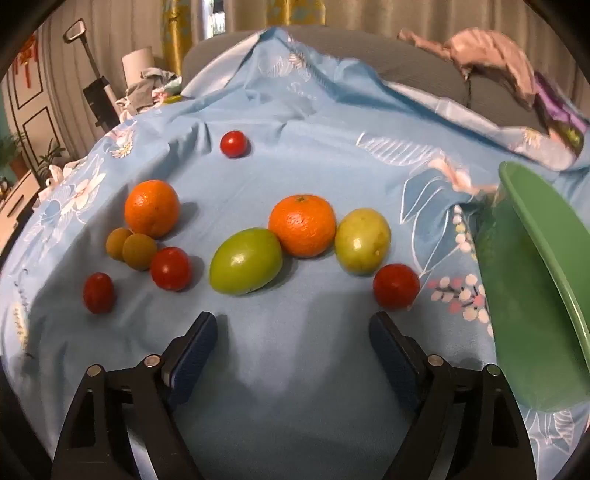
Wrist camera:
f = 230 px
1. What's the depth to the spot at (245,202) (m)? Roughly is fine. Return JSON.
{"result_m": 0.18}
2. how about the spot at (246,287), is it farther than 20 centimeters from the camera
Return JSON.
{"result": false}
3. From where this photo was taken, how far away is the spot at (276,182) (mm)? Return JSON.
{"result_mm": 201}
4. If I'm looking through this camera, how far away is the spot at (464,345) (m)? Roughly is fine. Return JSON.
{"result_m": 0.08}
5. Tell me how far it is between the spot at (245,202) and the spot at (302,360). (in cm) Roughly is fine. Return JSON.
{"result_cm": 13}
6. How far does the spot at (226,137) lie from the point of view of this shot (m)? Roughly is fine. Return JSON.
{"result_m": 0.22}
